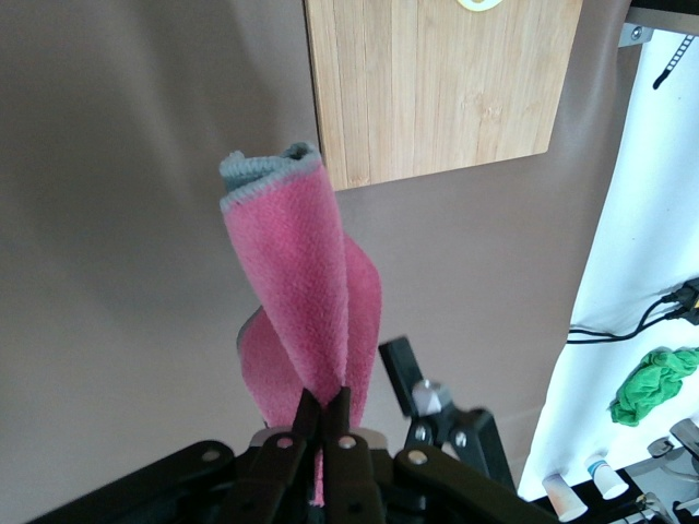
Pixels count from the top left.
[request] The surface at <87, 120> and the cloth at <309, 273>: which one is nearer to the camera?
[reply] The cloth at <309, 273>.
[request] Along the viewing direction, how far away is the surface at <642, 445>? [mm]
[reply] 1172 millimetres.
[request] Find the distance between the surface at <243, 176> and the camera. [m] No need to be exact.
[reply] 0.14 metres.
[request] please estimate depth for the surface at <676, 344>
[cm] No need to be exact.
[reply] 85 centimetres.
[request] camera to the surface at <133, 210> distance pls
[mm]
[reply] 376 millimetres.
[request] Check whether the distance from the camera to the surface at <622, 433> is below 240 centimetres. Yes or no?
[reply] Yes.
